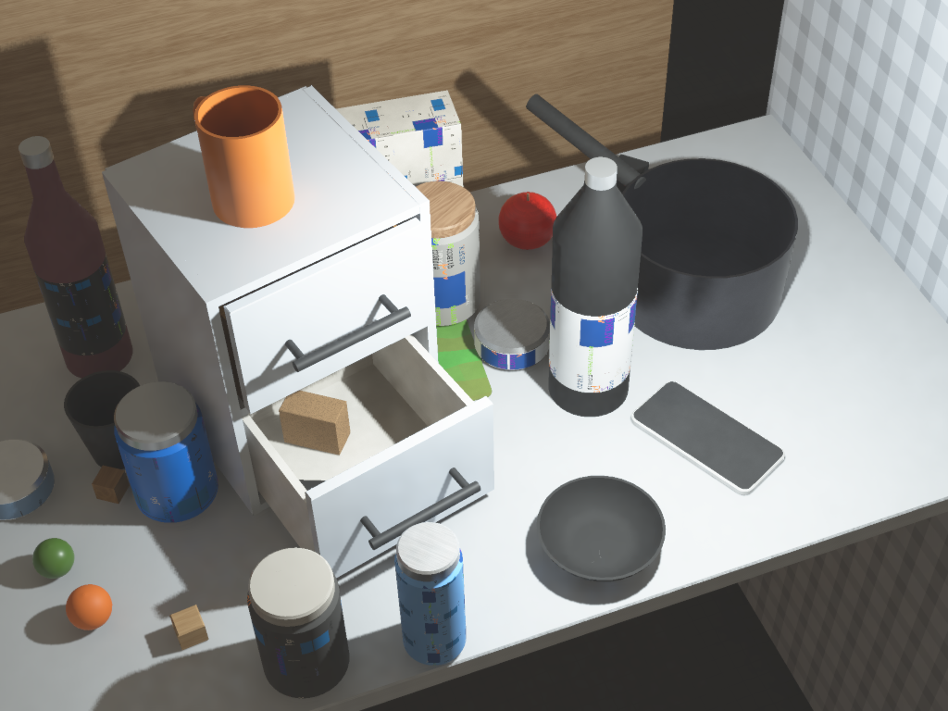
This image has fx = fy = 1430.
* **the pot at (701,240) z-depth:** 1.73 metres.
* **the jar at (298,622) z-depth:** 1.23 metres.
* **the cube at (110,484) z-depth:** 1.47 metres.
* **point (613,524) z-depth:** 1.44 metres.
* **point (448,685) z-depth:** 2.36 metres.
* **point (453,542) z-depth:** 1.25 metres.
* **3D dist the jar at (298,622) to the cube at (110,484):** 0.34 metres.
